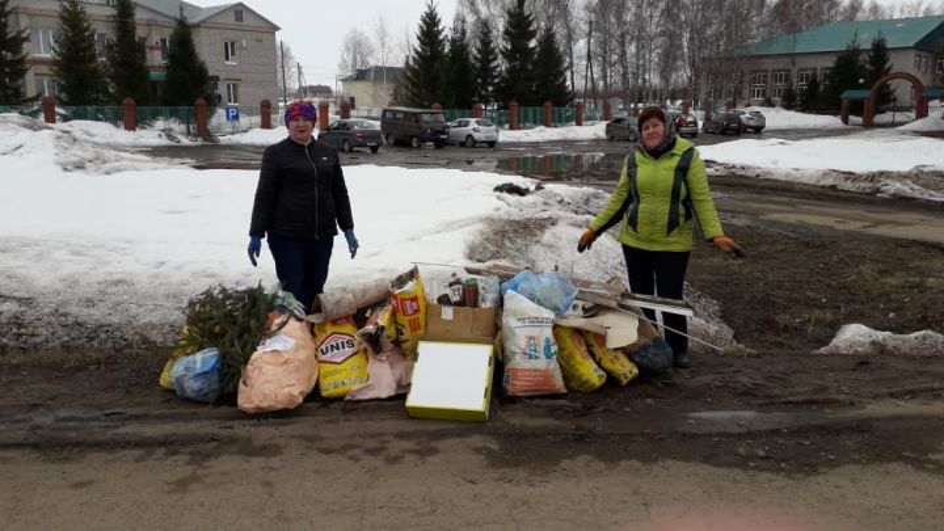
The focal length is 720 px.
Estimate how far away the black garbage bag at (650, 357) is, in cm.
469.1
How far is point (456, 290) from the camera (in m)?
4.86
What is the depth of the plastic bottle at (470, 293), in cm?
484.4
